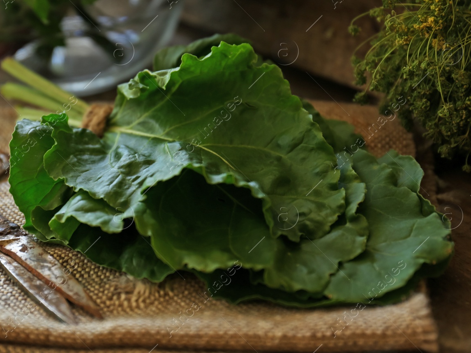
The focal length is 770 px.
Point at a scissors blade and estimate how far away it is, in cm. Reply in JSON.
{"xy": [48, 271], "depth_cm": 39.6}
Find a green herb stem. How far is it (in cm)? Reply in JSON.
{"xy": [42, 85], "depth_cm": 56.5}
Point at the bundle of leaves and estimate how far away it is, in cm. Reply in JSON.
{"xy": [229, 188], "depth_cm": 39.8}
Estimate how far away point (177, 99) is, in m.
0.43
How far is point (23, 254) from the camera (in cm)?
40.5
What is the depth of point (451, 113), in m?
0.42
